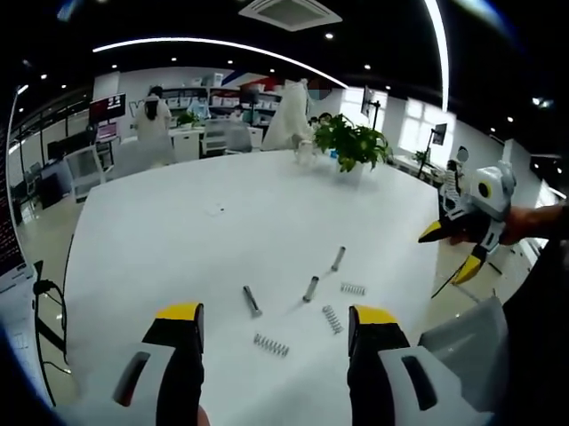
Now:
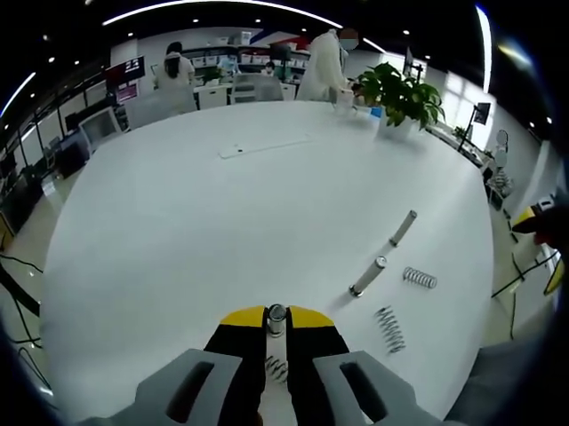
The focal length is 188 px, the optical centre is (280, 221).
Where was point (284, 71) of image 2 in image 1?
[252, 114]
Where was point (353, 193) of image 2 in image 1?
[305, 237]
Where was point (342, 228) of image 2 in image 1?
[297, 262]
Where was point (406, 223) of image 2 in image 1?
[340, 253]
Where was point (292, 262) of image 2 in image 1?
[265, 285]
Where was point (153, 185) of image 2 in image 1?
[159, 235]
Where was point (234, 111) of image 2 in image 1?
[211, 165]
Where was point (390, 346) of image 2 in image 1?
[333, 330]
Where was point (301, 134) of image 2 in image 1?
[267, 190]
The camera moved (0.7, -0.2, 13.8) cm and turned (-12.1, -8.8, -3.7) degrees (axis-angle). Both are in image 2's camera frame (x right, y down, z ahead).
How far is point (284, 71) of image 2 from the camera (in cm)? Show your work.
In image 1: (252, 114)
Lens distortion: too large to triangulate
Depth ≈ 305.1 cm
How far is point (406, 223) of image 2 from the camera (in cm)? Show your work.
In image 1: (340, 253)
Lens distortion: too large to triangulate
Depth ≈ 20.0 cm
